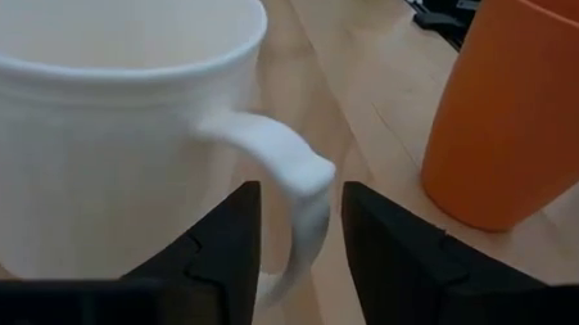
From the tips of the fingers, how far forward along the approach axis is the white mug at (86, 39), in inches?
2.3 inches.
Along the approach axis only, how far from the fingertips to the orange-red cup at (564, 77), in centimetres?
4.4 centimetres.
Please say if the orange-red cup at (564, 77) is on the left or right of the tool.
Right.
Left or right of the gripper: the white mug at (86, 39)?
Left.
